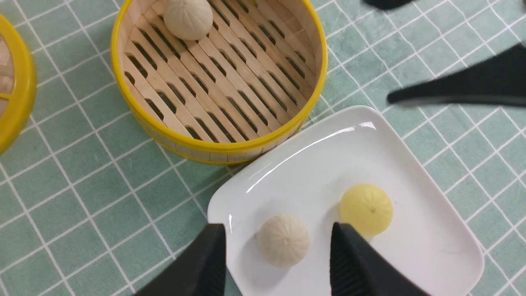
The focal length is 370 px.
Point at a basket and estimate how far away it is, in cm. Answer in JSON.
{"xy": [222, 91], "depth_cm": 41.2}
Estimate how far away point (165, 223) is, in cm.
39.3
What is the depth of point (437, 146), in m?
0.452
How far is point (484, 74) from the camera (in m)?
0.158
